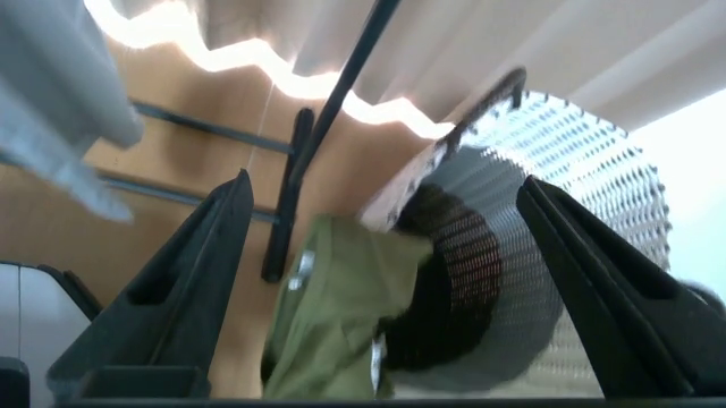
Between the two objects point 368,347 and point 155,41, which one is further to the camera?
point 155,41

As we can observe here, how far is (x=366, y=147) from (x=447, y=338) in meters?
0.454

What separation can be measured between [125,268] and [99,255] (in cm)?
4.5

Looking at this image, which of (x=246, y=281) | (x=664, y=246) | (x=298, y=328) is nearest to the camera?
(x=298, y=328)

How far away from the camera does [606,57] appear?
0.738m

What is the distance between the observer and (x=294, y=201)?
76.3cm

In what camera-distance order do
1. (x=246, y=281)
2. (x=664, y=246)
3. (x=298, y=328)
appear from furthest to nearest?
(x=246, y=281) → (x=664, y=246) → (x=298, y=328)

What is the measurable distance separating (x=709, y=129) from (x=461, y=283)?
0.567 metres

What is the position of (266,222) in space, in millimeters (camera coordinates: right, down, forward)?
(-192, 37, 737)

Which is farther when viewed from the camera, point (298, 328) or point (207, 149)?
point (207, 149)

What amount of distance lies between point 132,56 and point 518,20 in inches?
29.39

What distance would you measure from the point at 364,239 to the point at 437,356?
493 millimetres

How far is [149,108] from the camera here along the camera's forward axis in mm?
708

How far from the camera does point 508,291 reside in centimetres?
68.9

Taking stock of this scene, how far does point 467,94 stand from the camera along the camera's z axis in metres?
0.851

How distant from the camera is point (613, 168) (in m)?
0.559

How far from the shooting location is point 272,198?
0.759 m

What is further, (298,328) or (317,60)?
(317,60)

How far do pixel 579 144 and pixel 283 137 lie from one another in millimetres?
570

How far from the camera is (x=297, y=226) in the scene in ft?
2.499

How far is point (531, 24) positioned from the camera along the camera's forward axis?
68.2 cm

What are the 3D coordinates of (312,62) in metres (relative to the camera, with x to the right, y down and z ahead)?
(-0.108, -0.311, 0.803)

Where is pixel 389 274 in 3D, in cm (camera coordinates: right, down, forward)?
(2.4, 6.0, 31.5)
